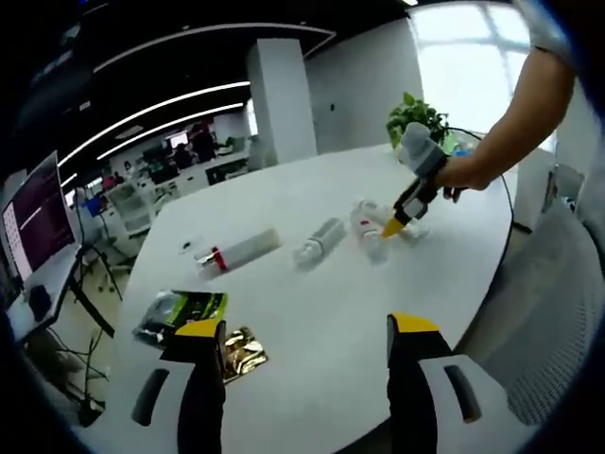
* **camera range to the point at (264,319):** 0.23 m.
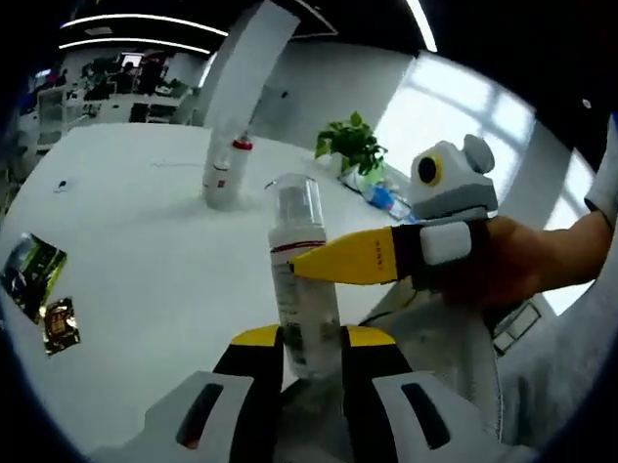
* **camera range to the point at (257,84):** 2.35 m.
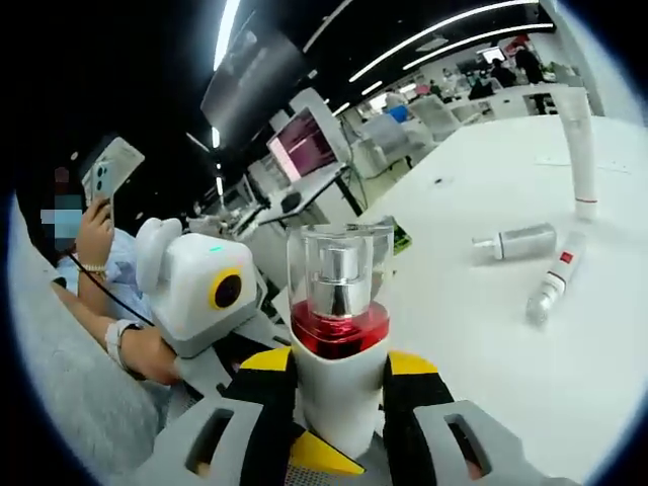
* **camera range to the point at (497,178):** 0.35 m.
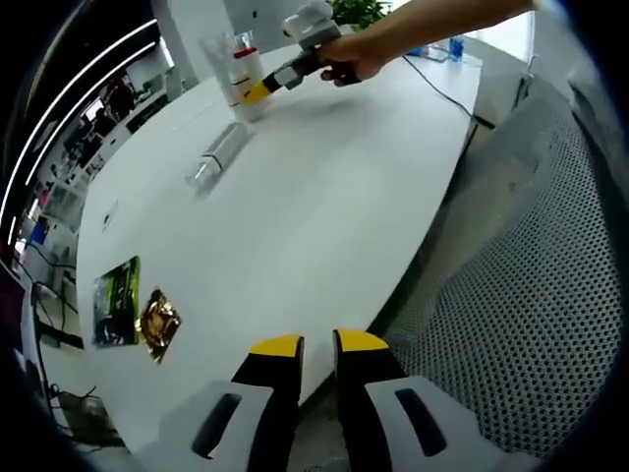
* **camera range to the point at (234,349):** 0.14 m.
